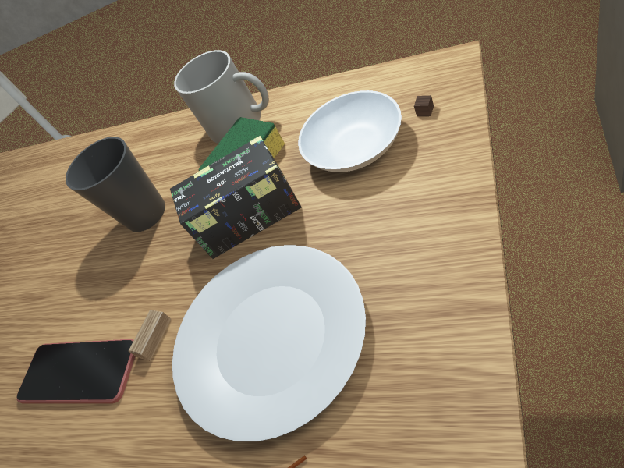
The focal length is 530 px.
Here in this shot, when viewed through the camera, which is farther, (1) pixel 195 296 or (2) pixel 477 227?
(1) pixel 195 296

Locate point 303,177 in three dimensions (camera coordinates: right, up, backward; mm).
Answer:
(-12, 73, -686)

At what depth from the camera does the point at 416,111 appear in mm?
668

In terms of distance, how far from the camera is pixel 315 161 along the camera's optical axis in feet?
2.188

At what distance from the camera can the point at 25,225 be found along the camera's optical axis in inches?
33.52

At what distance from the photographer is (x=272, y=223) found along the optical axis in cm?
65.4

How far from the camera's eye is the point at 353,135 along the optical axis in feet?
2.267

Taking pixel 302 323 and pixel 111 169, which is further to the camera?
pixel 111 169

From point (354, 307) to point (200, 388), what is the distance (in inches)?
6.98

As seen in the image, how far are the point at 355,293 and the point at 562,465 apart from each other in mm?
967

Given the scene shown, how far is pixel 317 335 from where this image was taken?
539 mm

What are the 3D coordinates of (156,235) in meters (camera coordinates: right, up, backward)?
(-0.211, -0.002, -0.724)

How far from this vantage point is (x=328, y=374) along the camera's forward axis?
0.502 m

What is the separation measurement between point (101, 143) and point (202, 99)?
14.5 cm

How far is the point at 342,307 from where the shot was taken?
1.765 feet

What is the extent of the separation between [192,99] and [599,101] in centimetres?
145.3

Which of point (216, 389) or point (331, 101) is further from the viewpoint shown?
point (331, 101)
